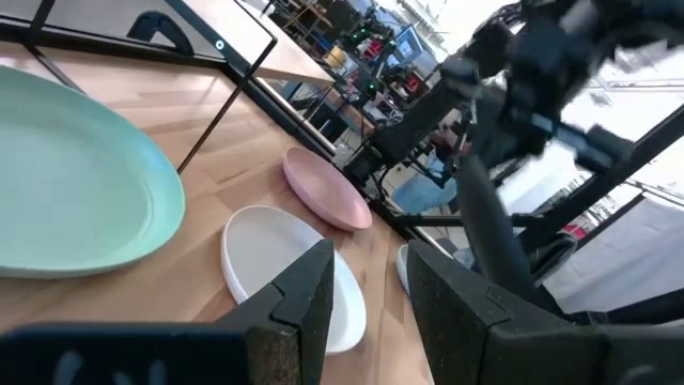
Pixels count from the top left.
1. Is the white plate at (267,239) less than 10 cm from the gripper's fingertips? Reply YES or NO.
NO.
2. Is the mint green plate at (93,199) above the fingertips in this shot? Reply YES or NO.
YES.
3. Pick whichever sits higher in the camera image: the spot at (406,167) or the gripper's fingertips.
The spot at (406,167).
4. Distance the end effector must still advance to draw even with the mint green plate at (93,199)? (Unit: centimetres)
16.3
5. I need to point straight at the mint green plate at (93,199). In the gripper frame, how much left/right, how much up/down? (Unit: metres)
left by 0.214, down by 0.043
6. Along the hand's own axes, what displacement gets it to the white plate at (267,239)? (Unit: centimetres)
left by 10.1, down by 13.1, forward by 26.8
